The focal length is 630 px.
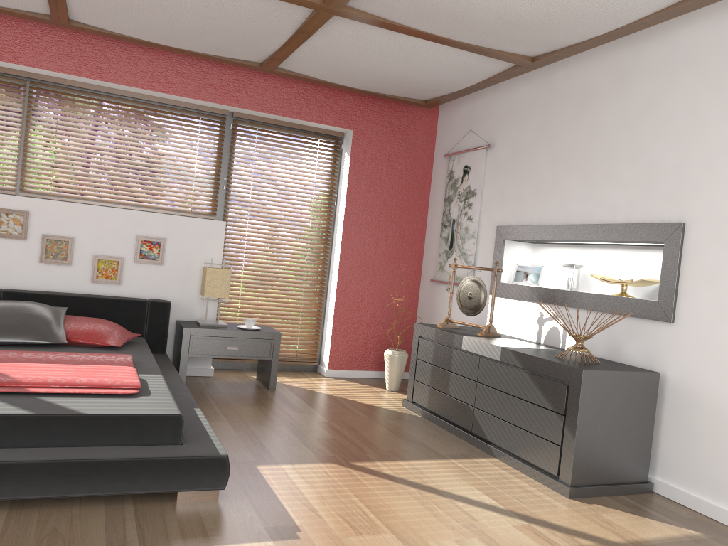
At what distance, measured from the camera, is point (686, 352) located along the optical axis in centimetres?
311

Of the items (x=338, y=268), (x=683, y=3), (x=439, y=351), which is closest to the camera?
(x=683, y=3)

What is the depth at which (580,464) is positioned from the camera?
3.00 metres

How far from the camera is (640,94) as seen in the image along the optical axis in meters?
3.53

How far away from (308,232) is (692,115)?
10.4 feet

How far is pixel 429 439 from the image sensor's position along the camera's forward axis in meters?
3.74

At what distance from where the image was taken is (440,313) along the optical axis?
5.30 meters

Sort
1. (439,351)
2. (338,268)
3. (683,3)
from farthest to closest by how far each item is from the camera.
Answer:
(338,268) → (439,351) → (683,3)

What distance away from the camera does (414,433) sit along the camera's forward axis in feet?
12.6

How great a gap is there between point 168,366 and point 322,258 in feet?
6.00

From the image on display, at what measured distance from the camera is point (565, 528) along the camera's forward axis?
2589 millimetres

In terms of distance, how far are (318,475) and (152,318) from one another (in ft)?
7.03

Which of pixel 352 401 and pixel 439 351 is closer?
pixel 439 351

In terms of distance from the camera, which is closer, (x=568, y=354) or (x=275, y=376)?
(x=568, y=354)

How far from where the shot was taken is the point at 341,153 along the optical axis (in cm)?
552

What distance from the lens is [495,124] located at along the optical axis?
481 cm

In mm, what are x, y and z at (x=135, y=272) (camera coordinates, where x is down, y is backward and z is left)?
(-3, -4616, 1673)

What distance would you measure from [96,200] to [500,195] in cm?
303

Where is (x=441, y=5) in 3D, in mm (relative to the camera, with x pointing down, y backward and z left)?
(-1353, -3186, -393)

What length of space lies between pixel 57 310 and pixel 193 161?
165 cm

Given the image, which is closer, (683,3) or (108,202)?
(683,3)

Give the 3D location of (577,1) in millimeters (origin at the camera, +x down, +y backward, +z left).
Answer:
(-1282, -2973, -1007)

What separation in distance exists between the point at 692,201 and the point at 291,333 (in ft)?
11.0
